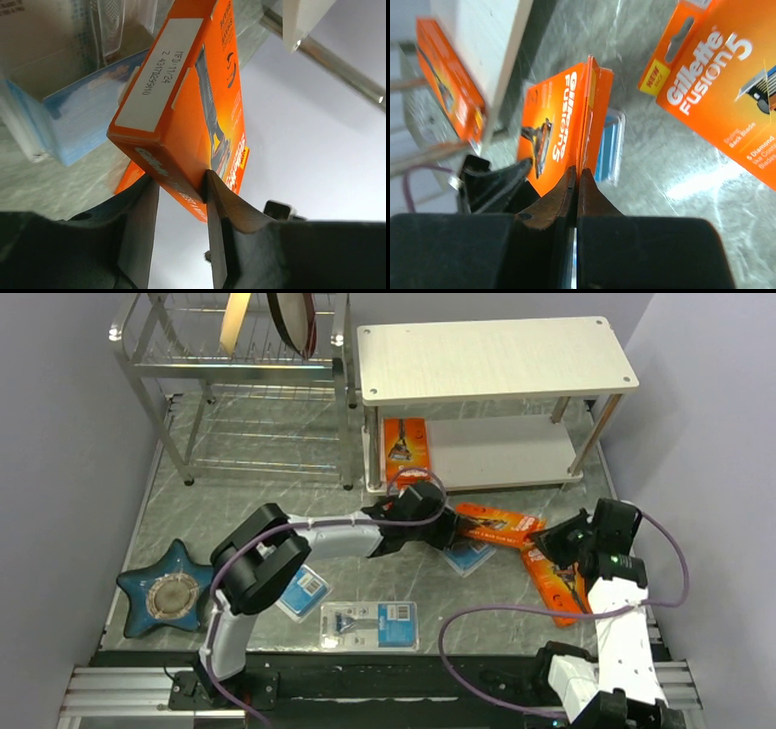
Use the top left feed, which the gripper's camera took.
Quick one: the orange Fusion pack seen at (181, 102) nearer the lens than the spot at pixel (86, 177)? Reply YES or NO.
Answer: YES
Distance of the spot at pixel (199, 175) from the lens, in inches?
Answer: 5.1 in.
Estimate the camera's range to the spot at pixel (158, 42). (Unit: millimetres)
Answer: The spot at pixel (158, 42) sits about 103 mm away.
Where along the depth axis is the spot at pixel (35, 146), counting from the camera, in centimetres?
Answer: Maybe 15.7 cm.
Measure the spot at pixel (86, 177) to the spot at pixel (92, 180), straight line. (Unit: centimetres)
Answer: My estimate is 1.9 cm.
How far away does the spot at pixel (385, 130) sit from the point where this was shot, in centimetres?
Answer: Maybe 45.4 cm.
